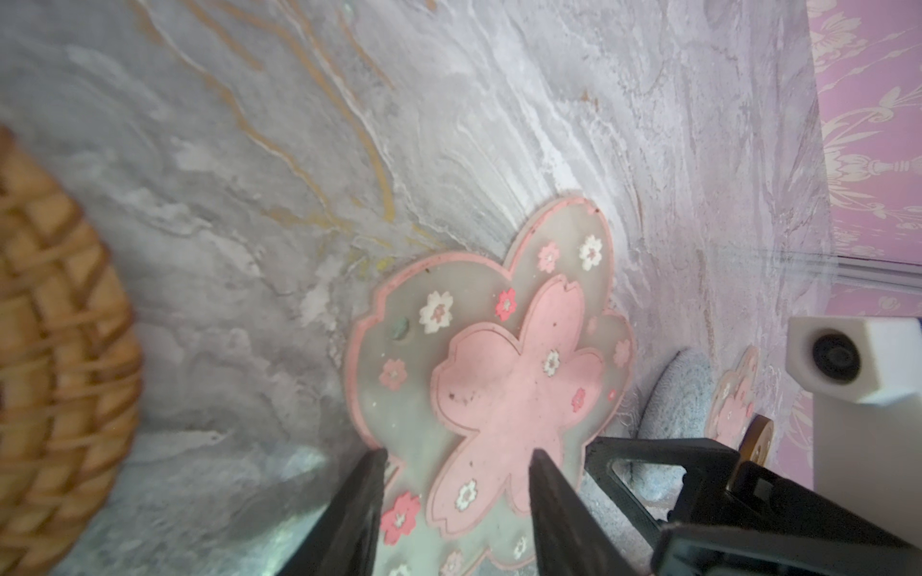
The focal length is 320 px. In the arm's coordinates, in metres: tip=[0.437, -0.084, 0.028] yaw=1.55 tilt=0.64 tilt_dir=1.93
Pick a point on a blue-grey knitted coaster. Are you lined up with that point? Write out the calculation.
Blue-grey knitted coaster: pixel (684, 390)
Going straight down, the gripper lands at: (429, 440)
Gap right in the picture ≈ 0.196 m
Gap up in the picture ≈ -0.048 m, ignoring height (the point only appears above the landing spot because of the viewpoint)
Picture right, in the arm's axes = (cos(yaw), sin(yaw)) = (cos(1.55), sin(1.55)) = (0.021, 1.000)
Picture up, in the arm's axes = (-sin(yaw), cos(yaw)) = (-1.000, 0.021)
Move = gap right × picture right + gap up × picture up = 0.196 × (0.021, 1.000) + (-0.048) × (-1.000, 0.021) = (0.052, 0.195) m
Target = tip + move = (0.437, -0.084) + (0.052, 0.195) = (0.489, 0.111) m
Length of the move = √(0.052² + 0.195²) = 0.202 m
Lined up (within 0.02 m)? 0.202 ≥ 0.02, so no
